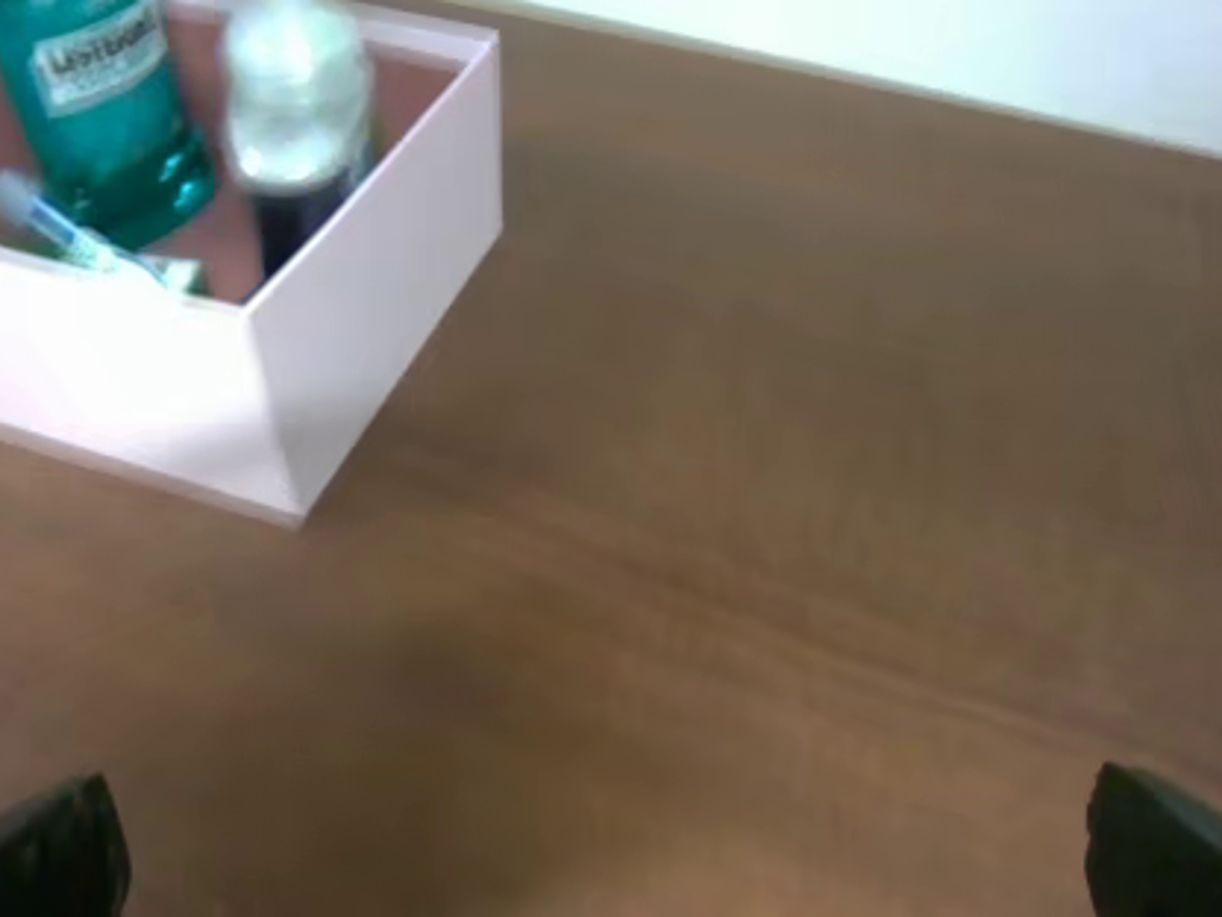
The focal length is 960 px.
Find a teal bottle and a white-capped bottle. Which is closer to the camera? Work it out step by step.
Teal bottle: pixel (57, 7), depth ≈ 34.7 cm
White-capped bottle: pixel (301, 113), depth ≈ 30.2 cm
Depths: 30.2 < 34.7
Closer to the camera: white-capped bottle
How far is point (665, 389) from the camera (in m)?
0.387
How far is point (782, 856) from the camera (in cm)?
26.1
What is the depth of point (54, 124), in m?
0.374
